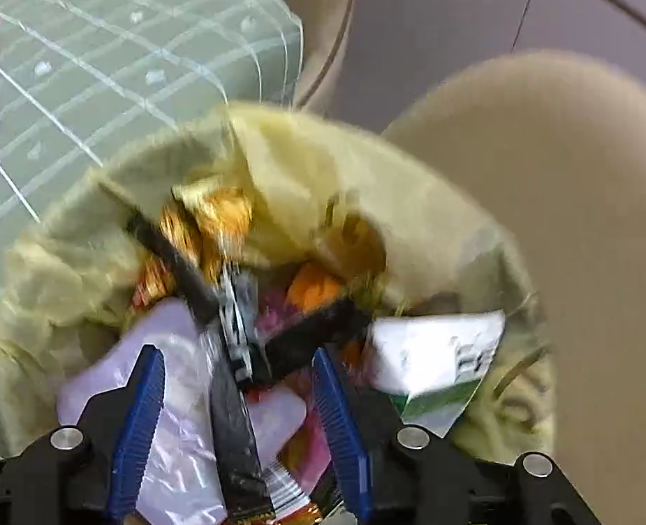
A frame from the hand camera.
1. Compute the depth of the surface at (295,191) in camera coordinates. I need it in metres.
about 0.184 metres
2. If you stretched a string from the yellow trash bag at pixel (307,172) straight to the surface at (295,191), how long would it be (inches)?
about 0.4 inches
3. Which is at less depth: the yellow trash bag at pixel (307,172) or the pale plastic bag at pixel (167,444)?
the pale plastic bag
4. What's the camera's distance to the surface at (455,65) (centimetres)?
about 93.8 centimetres
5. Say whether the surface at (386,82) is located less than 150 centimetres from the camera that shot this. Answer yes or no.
yes
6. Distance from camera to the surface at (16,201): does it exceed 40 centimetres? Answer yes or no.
no
